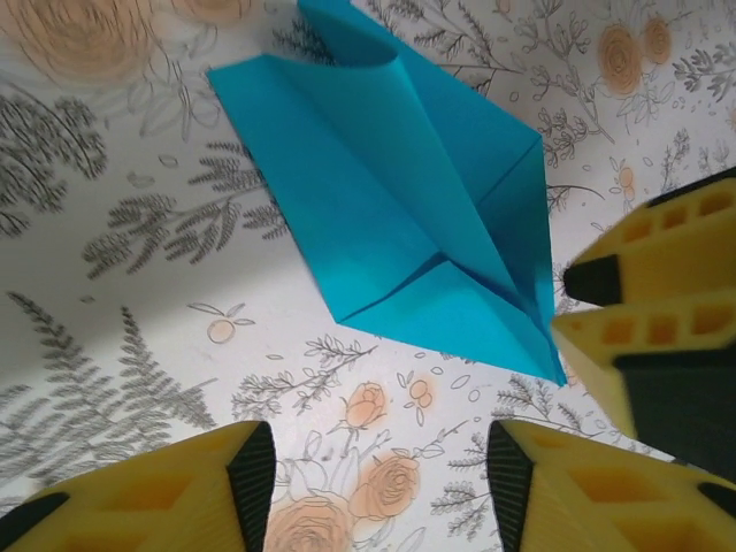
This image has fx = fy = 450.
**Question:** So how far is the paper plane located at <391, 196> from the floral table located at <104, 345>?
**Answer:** 11.5 centimetres.

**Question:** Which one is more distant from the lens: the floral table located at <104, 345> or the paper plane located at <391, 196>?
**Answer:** The paper plane.

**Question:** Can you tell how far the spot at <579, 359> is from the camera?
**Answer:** 13.7 centimetres.

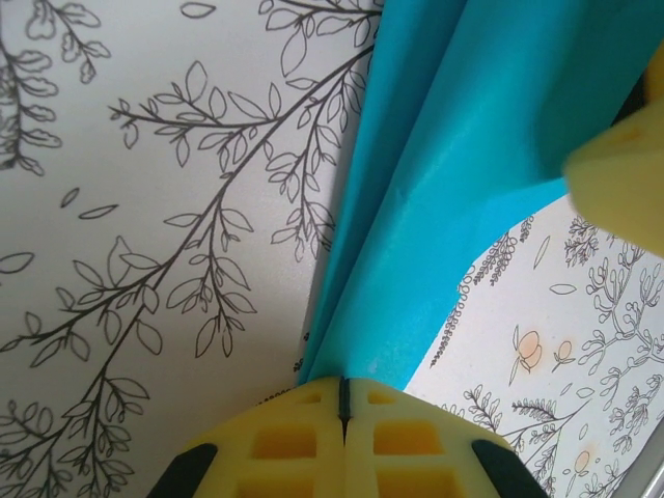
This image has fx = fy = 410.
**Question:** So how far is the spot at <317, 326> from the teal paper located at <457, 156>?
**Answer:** 4.8 centimetres.

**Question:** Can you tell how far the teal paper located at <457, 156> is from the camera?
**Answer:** 8.8 centimetres.

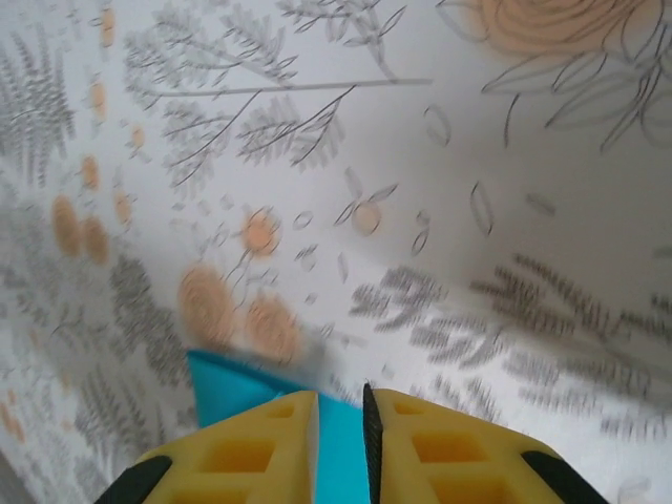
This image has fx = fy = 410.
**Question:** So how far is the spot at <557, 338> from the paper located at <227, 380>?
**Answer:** 13.2 centimetres.

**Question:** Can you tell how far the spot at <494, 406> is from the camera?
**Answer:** 11.1 centimetres.

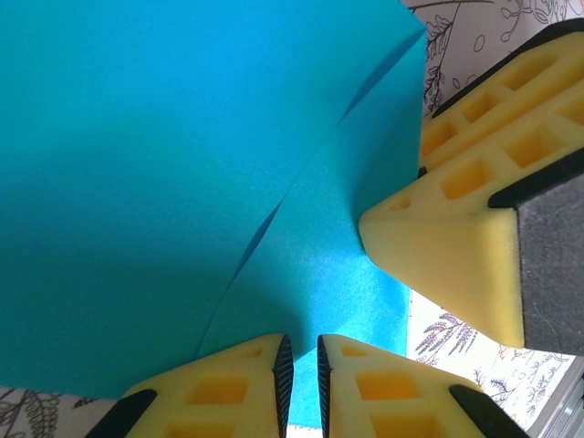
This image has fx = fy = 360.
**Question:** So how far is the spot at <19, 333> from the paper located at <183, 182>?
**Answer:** 3.8 centimetres.

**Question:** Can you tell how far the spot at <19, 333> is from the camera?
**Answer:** 6.0 centimetres.

